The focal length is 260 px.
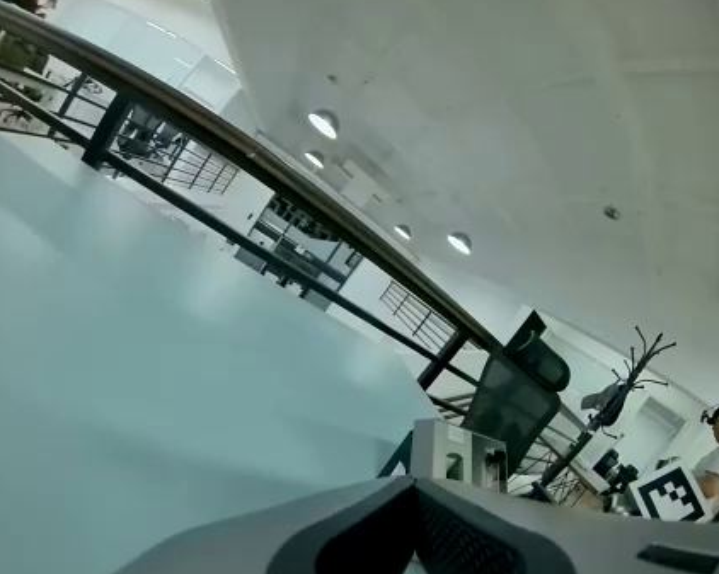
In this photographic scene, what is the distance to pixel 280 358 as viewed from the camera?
0.38 metres

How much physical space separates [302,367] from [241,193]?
261.29 inches

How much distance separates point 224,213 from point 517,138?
5884 mm

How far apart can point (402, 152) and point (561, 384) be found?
476.0cm

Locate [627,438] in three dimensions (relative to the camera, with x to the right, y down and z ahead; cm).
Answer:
(448.2, 241.3, 235.1)

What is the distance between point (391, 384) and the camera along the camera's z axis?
0.55 m

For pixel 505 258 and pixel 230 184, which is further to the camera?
pixel 230 184

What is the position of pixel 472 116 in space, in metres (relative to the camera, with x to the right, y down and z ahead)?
(1.357, -2.334, 3.011)

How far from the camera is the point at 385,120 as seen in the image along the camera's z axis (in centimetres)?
416.9

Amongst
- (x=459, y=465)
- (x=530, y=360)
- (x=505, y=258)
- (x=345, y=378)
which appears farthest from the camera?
(x=505, y=258)

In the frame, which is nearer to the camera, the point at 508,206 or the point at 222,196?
the point at 508,206

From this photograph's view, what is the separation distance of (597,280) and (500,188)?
6.986 ft

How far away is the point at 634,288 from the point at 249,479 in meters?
4.48

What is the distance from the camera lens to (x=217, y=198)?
5671 mm

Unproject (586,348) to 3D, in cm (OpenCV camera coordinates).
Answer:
(408.6, 95.9, 342.7)

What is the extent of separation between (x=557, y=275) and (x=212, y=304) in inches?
185.27

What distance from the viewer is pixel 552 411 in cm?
93.4

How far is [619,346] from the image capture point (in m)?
2.17

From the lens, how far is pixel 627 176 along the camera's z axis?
73.54 inches

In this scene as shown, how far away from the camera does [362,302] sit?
723.2cm

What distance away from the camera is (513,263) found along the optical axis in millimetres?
4353

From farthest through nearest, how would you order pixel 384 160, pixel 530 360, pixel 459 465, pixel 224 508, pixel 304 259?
pixel 304 259 > pixel 384 160 > pixel 530 360 > pixel 459 465 > pixel 224 508

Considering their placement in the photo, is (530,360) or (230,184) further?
(230,184)
